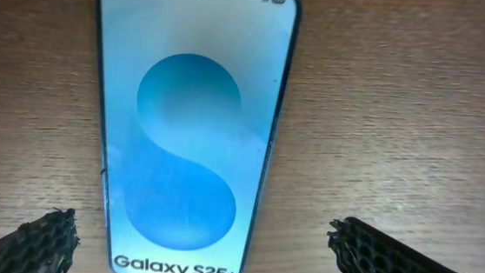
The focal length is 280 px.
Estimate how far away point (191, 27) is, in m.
0.11
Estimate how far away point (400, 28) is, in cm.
11.3
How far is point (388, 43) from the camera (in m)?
0.12
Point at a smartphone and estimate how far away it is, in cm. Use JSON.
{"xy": [196, 33], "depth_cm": 10.8}
